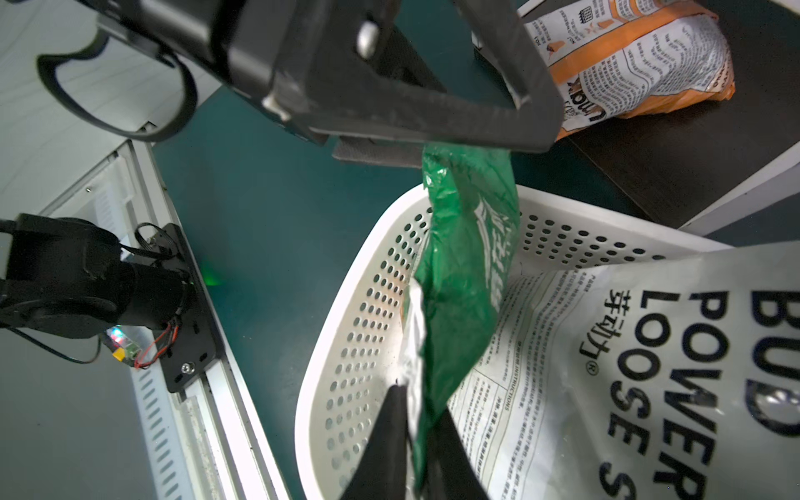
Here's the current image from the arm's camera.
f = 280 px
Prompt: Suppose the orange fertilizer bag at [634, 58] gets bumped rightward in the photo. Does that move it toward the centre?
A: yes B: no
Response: B

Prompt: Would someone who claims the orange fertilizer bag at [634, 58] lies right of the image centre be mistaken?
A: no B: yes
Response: A

